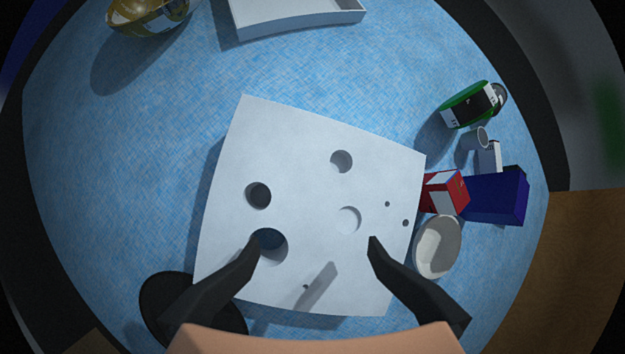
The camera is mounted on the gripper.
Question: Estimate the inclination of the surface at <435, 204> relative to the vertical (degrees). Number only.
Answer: 0

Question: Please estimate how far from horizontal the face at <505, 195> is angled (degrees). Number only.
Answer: 90

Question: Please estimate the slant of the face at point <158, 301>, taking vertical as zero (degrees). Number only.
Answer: 90

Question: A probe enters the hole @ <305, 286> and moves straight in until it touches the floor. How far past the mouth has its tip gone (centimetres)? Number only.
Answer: 0.5

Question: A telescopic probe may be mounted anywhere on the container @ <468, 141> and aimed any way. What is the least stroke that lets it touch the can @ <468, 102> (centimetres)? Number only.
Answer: 1.9

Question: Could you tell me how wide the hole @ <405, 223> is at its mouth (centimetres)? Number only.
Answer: 0.7

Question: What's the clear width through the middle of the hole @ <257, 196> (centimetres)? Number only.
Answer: 2.1

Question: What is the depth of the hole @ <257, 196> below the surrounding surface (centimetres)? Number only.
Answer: 4.2

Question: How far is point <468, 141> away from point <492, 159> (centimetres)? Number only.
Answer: 5.5

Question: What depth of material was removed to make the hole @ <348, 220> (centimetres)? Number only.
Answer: 0.3

